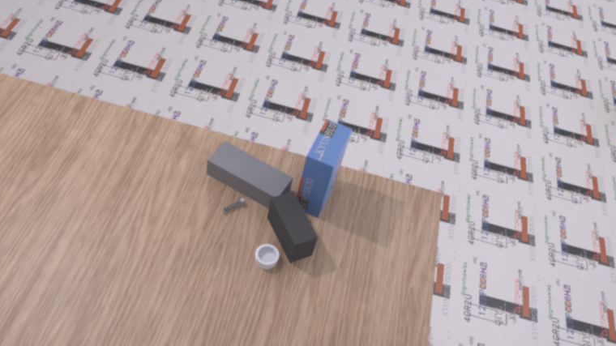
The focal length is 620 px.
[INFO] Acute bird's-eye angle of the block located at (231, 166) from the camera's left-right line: 29°
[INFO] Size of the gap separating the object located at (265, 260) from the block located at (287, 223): 1.2cm
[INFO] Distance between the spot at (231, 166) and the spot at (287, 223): 12.8cm
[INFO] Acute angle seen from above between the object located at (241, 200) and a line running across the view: 37°
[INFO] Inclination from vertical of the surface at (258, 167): 90°
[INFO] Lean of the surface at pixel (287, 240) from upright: 1°
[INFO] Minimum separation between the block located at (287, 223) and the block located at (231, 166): 0.5cm
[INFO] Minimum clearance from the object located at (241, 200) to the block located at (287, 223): 3.7cm
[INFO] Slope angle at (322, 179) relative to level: 90°
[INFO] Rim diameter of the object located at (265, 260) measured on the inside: 2.5cm
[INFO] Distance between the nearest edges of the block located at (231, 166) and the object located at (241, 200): 1.0cm
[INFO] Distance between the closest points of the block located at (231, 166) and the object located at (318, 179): 1.7cm
